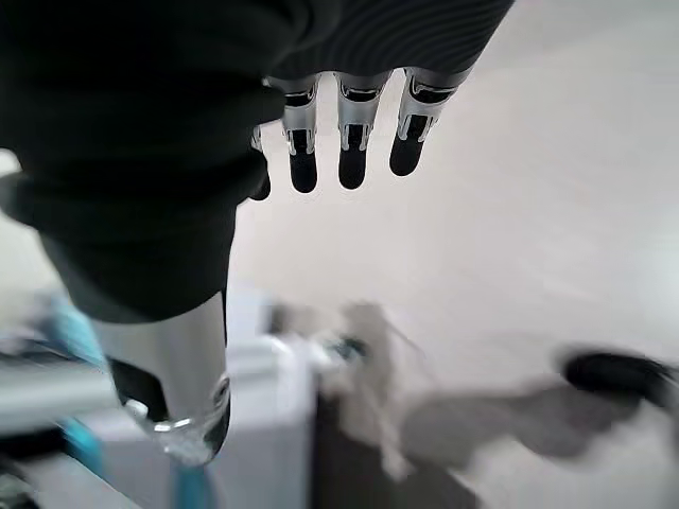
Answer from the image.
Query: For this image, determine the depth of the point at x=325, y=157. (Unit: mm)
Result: About 904 millimeters
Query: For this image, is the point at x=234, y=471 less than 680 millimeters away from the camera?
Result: Yes
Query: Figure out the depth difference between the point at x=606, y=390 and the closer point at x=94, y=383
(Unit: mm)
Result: About 159 millimeters
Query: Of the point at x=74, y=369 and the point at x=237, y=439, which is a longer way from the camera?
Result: The point at x=237, y=439
